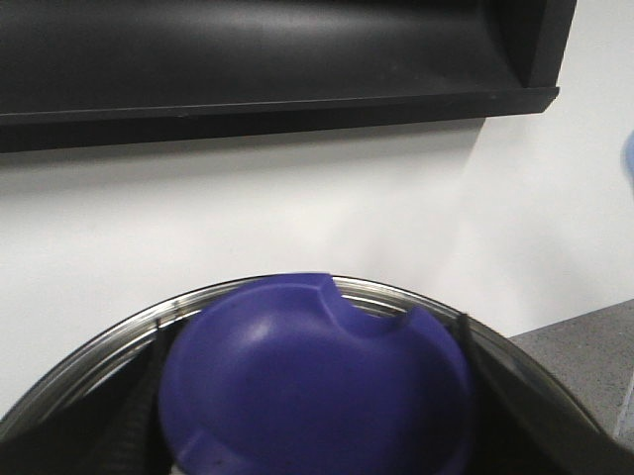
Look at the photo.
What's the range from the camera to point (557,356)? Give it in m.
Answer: roughly 0.592 meters
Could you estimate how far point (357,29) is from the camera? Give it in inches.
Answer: roughly 14.6 inches
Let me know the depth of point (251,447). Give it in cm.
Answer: roughly 8.2 centimeters
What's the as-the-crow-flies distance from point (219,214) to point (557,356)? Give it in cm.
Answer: roughly 44.9 centimeters
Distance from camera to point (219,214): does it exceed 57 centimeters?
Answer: no
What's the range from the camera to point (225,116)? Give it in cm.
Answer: roughly 31.5 centimeters
